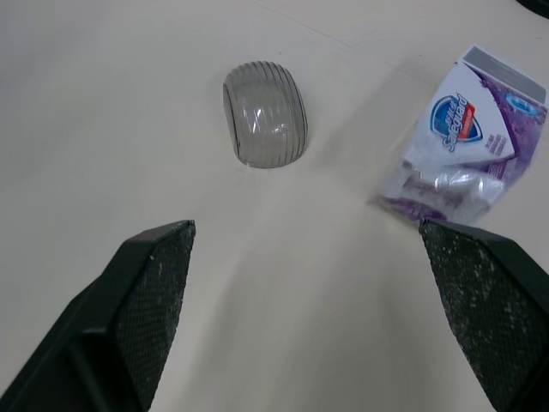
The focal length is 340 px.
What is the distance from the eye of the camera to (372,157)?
20.7 cm

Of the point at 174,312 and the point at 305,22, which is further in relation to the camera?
the point at 305,22

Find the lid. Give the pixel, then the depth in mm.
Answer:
[265, 114], 188 mm

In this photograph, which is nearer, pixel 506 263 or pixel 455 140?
pixel 506 263

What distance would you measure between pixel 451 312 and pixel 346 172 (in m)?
0.126

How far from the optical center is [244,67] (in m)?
0.202

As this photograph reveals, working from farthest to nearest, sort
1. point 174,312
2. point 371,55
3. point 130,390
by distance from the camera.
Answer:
point 371,55 → point 174,312 → point 130,390

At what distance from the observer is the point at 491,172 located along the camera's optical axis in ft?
0.483

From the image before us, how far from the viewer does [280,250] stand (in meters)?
0.180

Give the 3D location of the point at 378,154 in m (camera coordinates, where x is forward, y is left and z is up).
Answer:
(0.208, -0.064, 0.033)

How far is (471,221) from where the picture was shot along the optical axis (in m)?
0.156

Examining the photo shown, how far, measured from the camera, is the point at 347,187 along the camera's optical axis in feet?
0.651

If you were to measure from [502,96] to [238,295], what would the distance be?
15.7 centimetres

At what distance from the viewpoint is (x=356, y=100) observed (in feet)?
0.750

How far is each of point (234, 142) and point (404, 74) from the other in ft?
0.442

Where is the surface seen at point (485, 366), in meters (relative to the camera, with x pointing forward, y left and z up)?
(0.071, -0.045, -0.034)

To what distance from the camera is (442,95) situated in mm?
155

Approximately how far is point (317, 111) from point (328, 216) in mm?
78
